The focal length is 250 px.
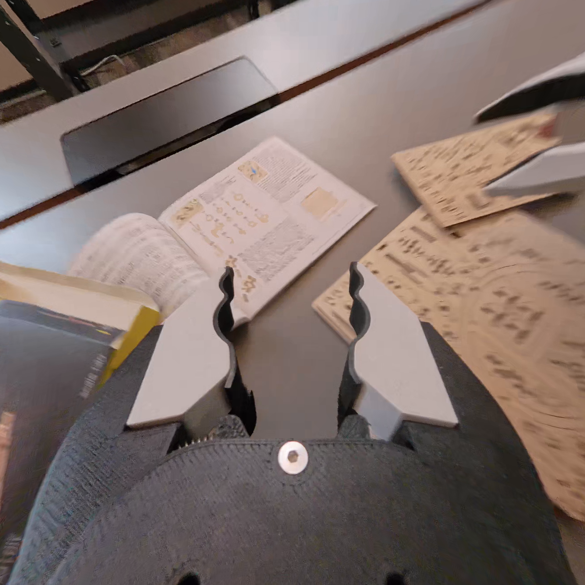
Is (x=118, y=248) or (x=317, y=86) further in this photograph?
(x=317, y=86)

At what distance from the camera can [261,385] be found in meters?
0.178

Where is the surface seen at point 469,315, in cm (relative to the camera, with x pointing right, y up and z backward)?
(12.7, -1.6, -17.6)

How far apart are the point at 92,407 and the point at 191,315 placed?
3.9 cm

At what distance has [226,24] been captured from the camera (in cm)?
174.4

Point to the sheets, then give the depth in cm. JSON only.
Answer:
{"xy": [474, 300], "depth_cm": 17.9}

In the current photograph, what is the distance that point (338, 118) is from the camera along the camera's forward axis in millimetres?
269

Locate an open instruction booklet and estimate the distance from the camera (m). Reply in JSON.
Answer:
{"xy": [269, 215], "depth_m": 0.228}

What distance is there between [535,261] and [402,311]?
17.1cm

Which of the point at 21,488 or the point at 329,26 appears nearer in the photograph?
the point at 21,488

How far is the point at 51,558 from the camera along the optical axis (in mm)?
41

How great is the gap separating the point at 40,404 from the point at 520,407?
0.956 ft

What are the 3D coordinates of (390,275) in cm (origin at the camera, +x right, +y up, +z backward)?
(7.7, 1.3, -19.2)

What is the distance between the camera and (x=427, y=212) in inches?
8.23

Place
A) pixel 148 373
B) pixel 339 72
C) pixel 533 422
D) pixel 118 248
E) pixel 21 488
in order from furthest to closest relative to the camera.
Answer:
pixel 339 72 → pixel 118 248 → pixel 533 422 → pixel 21 488 → pixel 148 373

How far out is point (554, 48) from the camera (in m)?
0.278

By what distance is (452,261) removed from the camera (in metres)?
0.191

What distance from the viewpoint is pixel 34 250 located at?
238 mm

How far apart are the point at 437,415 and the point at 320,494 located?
0.036 m
